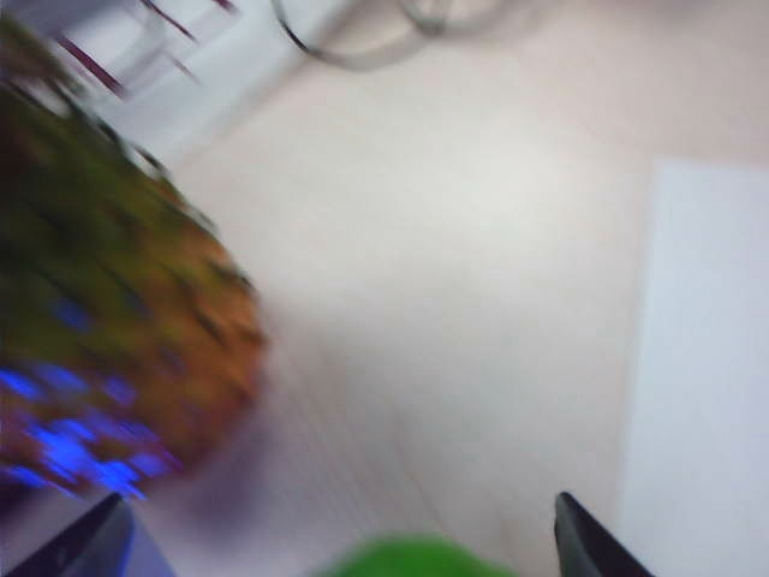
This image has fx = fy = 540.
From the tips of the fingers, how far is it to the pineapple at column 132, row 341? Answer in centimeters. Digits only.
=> 8.5
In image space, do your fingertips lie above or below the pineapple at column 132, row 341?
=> below
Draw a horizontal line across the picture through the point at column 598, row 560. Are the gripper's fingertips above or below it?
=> above
